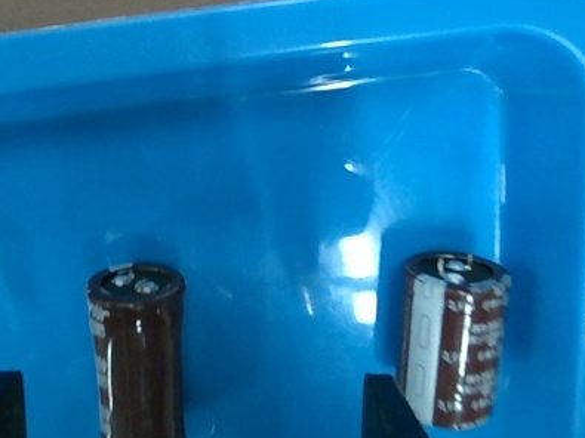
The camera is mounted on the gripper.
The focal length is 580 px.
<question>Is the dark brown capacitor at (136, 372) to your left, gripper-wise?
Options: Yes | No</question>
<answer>Yes</answer>
